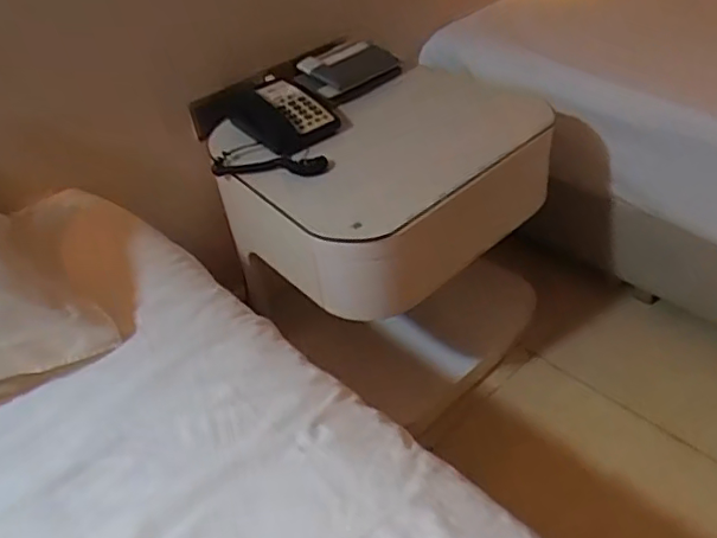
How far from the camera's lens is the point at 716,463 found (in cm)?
129.2

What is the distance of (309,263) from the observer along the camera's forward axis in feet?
3.747

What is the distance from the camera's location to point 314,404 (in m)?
0.811

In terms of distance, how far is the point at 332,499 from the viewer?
2.351ft

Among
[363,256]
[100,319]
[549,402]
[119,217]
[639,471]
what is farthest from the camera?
[549,402]

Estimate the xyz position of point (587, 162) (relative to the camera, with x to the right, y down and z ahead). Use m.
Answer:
(0.545, -0.253, 1.546)

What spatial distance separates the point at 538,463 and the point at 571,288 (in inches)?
18.40

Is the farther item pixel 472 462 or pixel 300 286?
pixel 472 462

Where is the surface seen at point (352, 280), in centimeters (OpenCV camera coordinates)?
(-0.9, 1.9, 109.2)

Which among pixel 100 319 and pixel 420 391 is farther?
pixel 420 391

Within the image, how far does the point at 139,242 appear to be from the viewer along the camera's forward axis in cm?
114.1

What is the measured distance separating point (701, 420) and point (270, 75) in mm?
1149

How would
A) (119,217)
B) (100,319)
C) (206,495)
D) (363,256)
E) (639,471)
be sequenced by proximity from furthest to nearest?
(639,471) → (119,217) → (363,256) → (100,319) → (206,495)

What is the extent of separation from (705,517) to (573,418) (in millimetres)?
310

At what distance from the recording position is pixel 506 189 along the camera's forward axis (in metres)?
1.265

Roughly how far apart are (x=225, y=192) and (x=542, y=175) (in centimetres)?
63.6

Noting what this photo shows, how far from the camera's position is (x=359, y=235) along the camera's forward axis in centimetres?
105.9

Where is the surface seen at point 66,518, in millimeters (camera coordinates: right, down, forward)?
(-314, 269, 728)

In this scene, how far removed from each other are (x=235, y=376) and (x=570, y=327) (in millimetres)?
1001

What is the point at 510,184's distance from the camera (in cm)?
127.0

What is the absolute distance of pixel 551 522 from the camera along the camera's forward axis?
1.293m

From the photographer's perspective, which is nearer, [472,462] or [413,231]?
[413,231]

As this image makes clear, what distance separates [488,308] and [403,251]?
1.559ft
